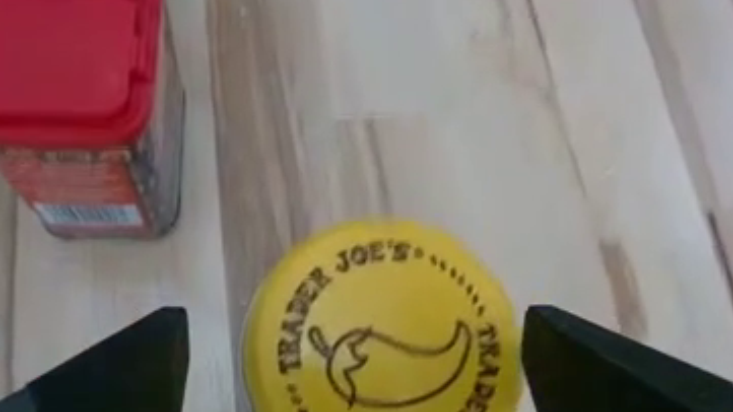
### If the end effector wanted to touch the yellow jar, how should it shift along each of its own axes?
I'd say 3 mm to the right, 4 mm down and 1 mm forward.

